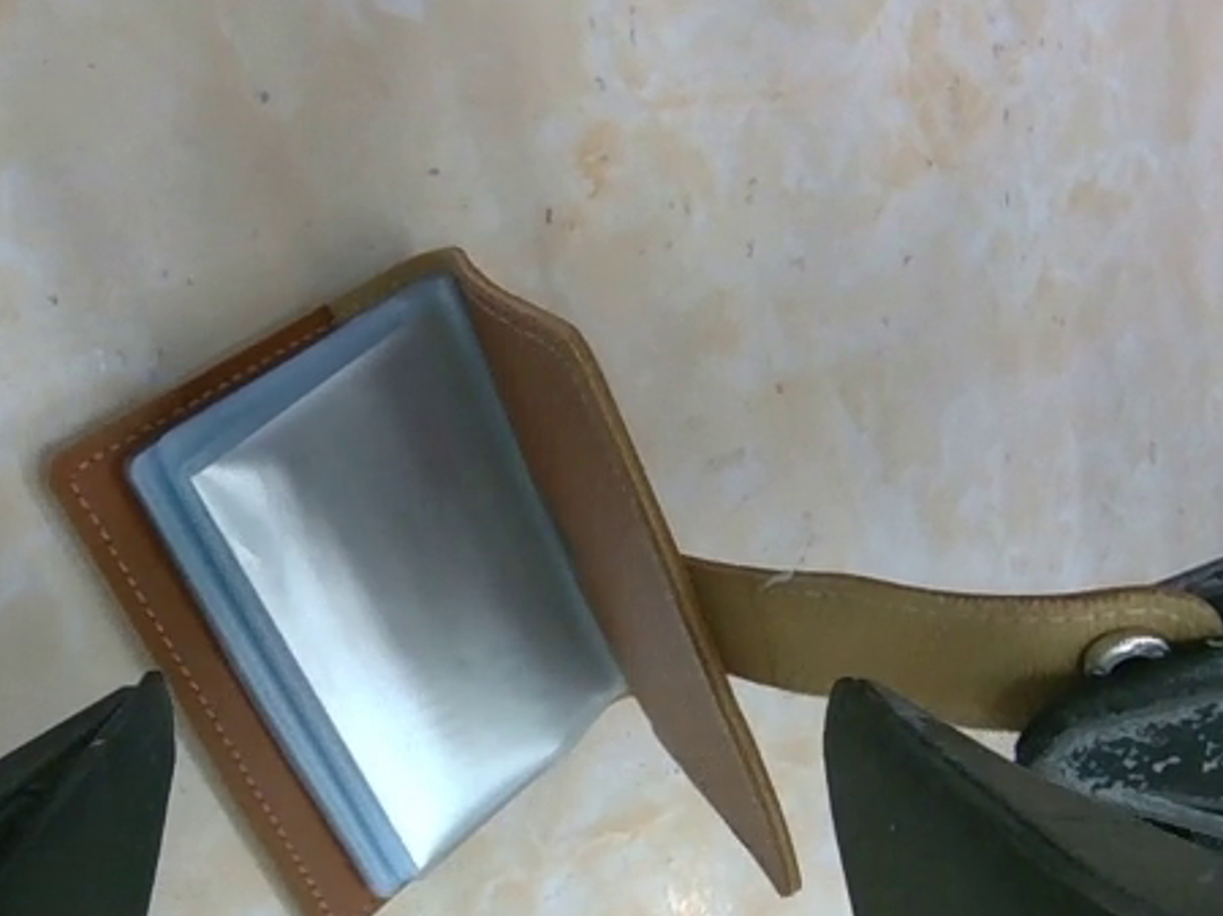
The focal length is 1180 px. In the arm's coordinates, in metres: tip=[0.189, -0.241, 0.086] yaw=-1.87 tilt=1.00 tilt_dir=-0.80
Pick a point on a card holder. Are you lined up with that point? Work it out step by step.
Card holder: pixel (697, 618)
Where the gripper would land if lowered straight down: (269, 659)
Error right in the picture ≈ 0.032 m
Error up in the picture ≈ 0.010 m
Picture right, in the arm's axes = (cos(yaw), sin(yaw)) = (cos(-1.87), sin(-1.87)) = (-0.295, -0.956)
Picture up, in the arm's axes = (-sin(yaw), cos(yaw)) = (0.956, -0.295)
Move = error right × picture right + error up × picture up = 0.032 × (-0.295, -0.956) + 0.010 × (0.956, -0.295) = (0.000, -0.034) m
Goal = tip + move = (0.189, -0.241) + (0.000, -0.034) = (0.189, -0.275) m
Distance to move = √(0.000² + (-0.034)²) = 0.034 m
Lined up (within 0.02 m)? 0.034 ≥ 0.02, so no
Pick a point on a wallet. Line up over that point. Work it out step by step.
Wallet: pixel (370, 528)
Where the gripper would land if lowered straight down: (269, 659)
Error right in the picture ≈ 0.019 m
Error up in the picture ≈ 0.021 m
Picture right, in the arm's axes = (cos(yaw), sin(yaw)) = (cos(-1.87), sin(-1.87)) = (-0.295, -0.956)
Picture up, in the arm's axes = (-sin(yaw), cos(yaw)) = (0.956, -0.295)
Move = error right × picture right + error up × picture up = 0.019 × (-0.295, -0.956) + 0.021 × (0.956, -0.295) = (0.014, -0.024) m
Goal = tip + move = (0.189, -0.241) + (0.014, -0.024) = (0.203, -0.265) m
Distance to move = √(0.014² + (-0.024)²) = 0.028 m
Lined up already (within 0.02 m)? 0.028 ≥ 0.02, so no
